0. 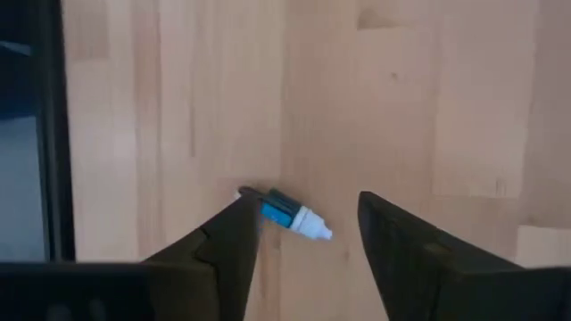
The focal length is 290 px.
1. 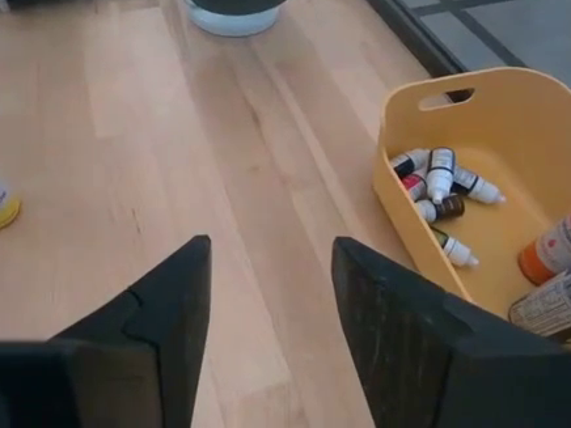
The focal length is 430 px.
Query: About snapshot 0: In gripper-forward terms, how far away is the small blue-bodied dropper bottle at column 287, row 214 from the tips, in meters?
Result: 0.062
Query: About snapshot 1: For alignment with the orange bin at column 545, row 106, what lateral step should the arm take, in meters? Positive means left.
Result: -0.226
